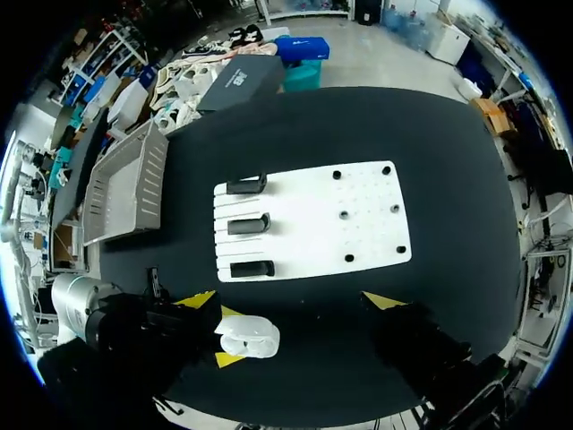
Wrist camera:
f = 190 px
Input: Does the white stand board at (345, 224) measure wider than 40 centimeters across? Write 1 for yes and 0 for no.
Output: 0
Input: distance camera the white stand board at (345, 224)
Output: Roughly 25.9 centimeters.
